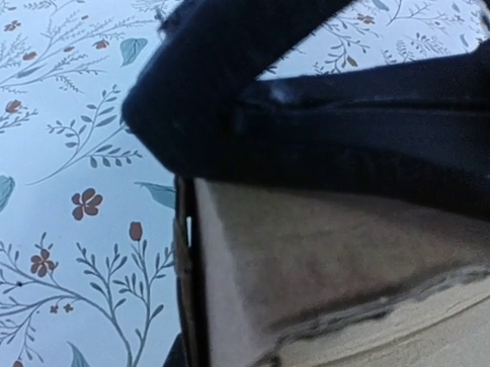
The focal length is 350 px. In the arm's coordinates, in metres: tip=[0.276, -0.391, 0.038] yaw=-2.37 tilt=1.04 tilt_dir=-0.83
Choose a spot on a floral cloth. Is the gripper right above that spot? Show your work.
Floral cloth: at (29, 288)
Spot straight below the gripper: (200, 356)
Error right in the image ~ -0.077 m
Error up in the image ~ 0.024 m
Image right, in the arm's axes = (cos(yaw), sin(yaw)) = (cos(-2.37), sin(-2.37)) = (-0.717, -0.697)
Image up, in the arm's axes = (-sin(yaw), cos(yaw)) = (0.697, -0.717)
Move = error right * image right + error up * image up = -0.077 * (-0.717, -0.697) + 0.024 * (0.697, -0.717) = (0.072, 0.036) m
Target = tip + move = (0.276, -0.391) + (0.072, 0.036) = (0.348, -0.355) m
Length of the move = sqrt(0.072**2 + 0.036**2) = 0.080 m
Lined up (within 0.02 m)? 0.080 >= 0.02, so no
